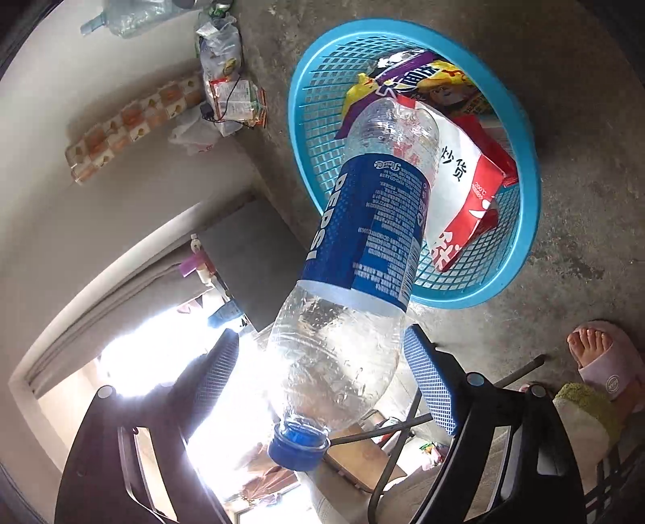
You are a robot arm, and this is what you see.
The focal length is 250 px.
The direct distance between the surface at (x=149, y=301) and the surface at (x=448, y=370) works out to 1595 mm.
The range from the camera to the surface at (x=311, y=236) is 1021 mm.
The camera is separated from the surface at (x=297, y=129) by 242 mm.
